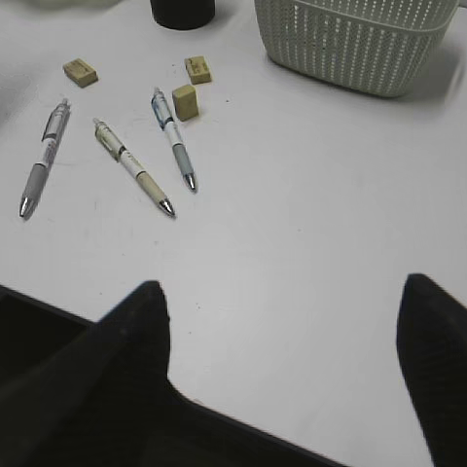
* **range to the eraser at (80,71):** 509 millimeters
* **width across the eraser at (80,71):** 35 millimeters
